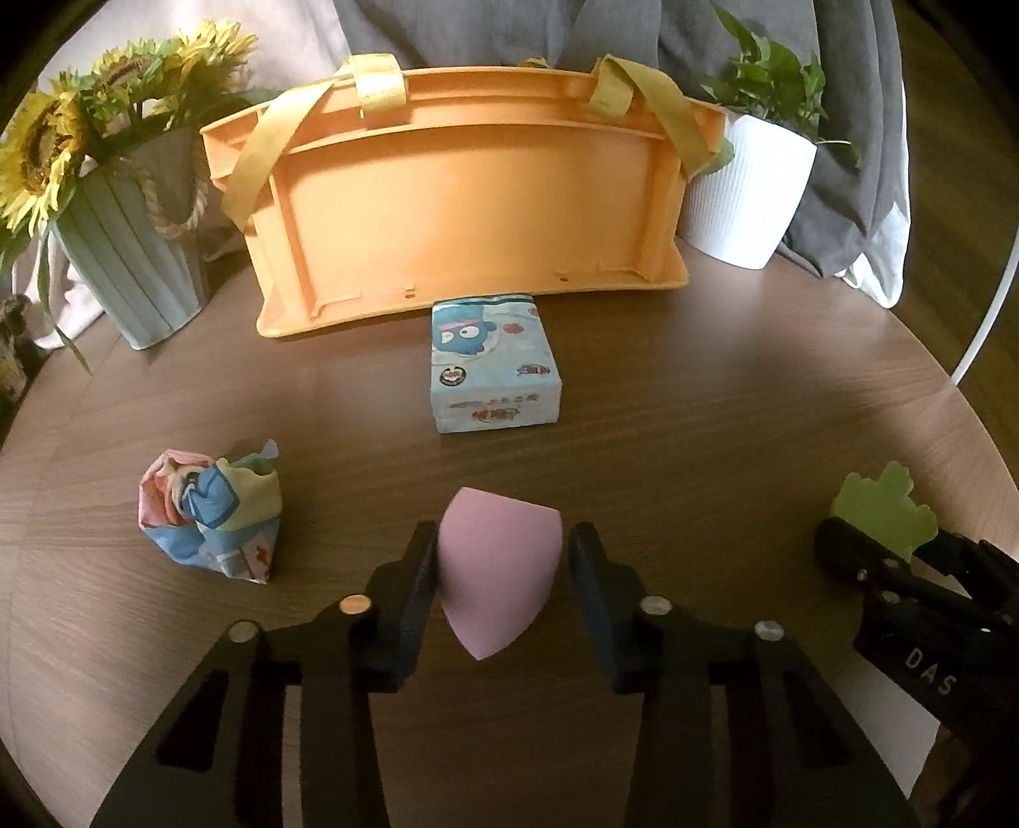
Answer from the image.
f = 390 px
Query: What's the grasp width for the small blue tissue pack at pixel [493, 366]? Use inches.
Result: 1.9 in
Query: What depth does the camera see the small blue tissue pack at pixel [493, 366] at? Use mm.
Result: 152 mm
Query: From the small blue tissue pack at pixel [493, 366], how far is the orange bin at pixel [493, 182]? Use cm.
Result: 10.3 cm
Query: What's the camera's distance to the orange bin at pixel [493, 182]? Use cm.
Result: 17.0 cm
